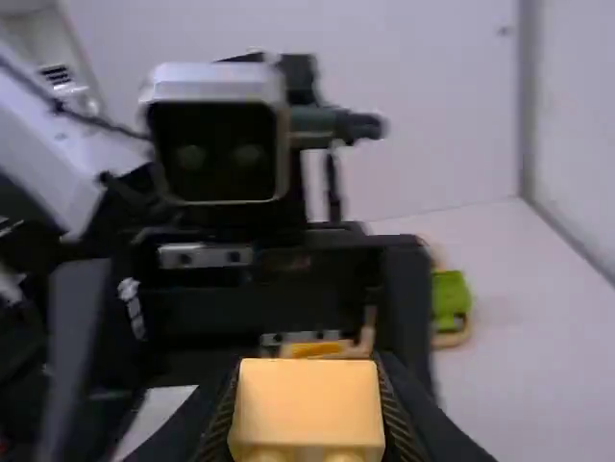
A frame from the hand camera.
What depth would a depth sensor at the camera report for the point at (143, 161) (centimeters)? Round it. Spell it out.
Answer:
twenty-six centimetres
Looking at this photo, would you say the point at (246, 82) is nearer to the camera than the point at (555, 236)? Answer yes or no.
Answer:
yes
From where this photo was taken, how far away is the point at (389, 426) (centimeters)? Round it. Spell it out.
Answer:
eight centimetres
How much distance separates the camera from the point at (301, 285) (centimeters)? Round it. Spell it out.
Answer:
sixteen centimetres
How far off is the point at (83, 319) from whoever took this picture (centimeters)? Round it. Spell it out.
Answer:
twelve centimetres
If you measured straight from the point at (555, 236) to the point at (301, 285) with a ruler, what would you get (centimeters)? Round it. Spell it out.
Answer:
sixty-one centimetres
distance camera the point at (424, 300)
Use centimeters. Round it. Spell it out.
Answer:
thirteen centimetres
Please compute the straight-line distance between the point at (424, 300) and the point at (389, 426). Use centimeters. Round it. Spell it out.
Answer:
six centimetres
